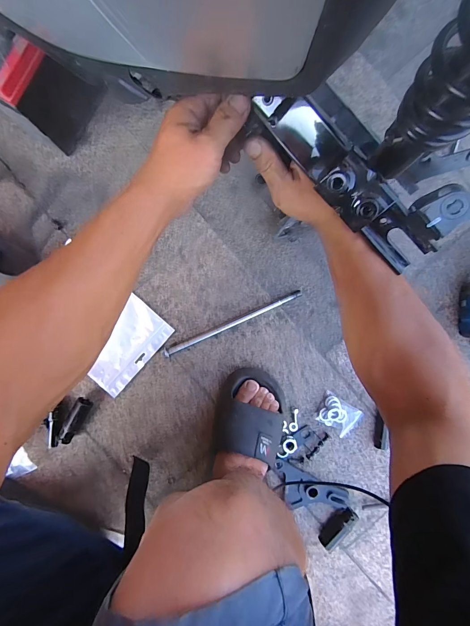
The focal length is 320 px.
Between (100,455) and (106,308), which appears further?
(100,455)

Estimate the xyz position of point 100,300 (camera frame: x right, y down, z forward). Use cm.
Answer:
(-10.3, -0.9, 24.7)

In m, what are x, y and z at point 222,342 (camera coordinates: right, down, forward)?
(-0.022, 0.053, 0.569)

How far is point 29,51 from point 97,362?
442 millimetres

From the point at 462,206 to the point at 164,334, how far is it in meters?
0.449

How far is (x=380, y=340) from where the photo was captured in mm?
301

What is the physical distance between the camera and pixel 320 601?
579mm

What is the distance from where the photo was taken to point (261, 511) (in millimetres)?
214

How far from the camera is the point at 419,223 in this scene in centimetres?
27.7

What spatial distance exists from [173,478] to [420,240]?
1.729 feet

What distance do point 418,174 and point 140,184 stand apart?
38.6cm

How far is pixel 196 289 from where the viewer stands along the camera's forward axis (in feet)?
1.854

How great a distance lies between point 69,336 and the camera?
232 mm

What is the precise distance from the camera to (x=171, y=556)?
171mm

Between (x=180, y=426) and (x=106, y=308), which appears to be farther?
(x=180, y=426)

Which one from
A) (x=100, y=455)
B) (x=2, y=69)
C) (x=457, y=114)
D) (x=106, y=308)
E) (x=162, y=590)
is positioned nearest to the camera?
(x=162, y=590)

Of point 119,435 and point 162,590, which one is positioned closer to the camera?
point 162,590

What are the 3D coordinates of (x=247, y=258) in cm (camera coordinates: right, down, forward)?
(2.2, -9.6, 56.5)

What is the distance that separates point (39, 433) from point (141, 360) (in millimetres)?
218

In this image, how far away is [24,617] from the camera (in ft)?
0.967

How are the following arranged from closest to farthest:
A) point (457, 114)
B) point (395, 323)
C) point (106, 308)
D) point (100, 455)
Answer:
point (457, 114), point (106, 308), point (395, 323), point (100, 455)

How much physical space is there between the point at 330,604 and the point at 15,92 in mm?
936

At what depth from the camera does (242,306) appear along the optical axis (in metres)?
0.567
